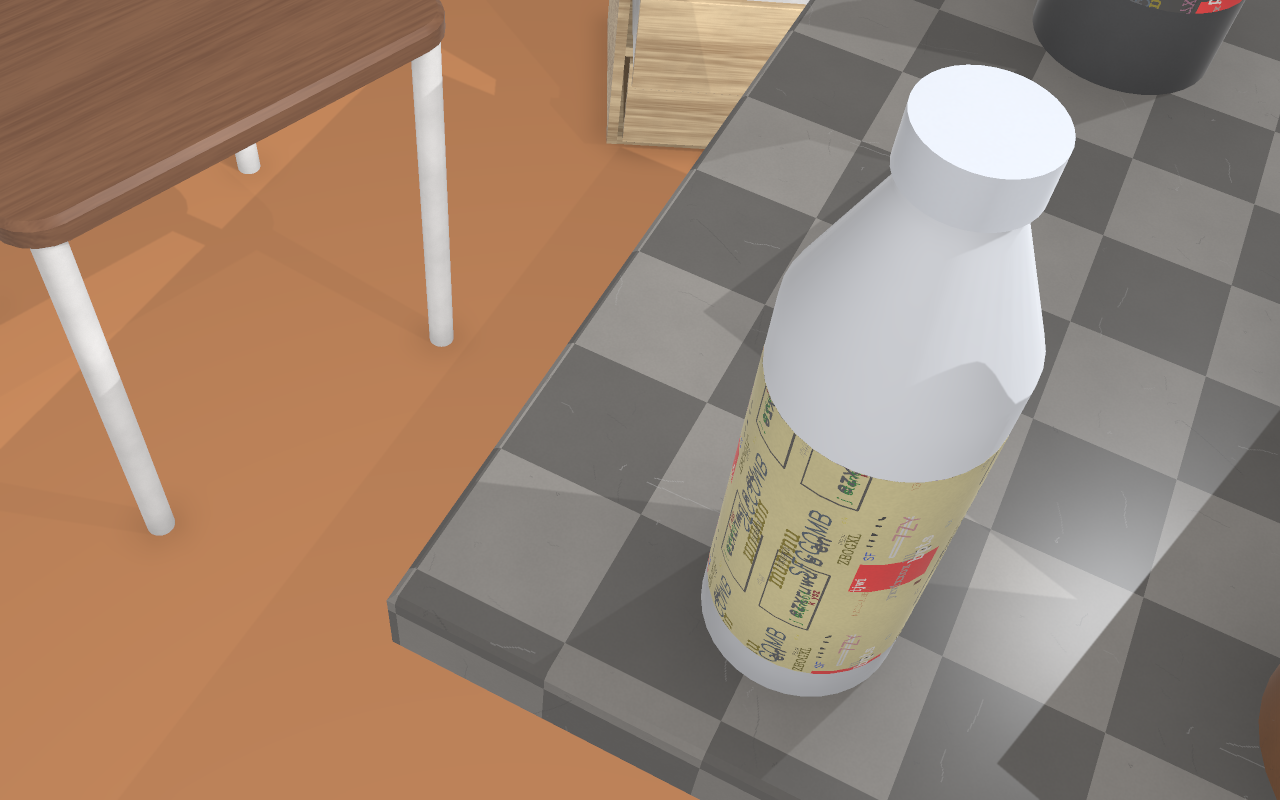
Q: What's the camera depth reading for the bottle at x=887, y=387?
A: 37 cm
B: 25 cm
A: B
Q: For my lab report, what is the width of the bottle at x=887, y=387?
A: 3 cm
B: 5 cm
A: B
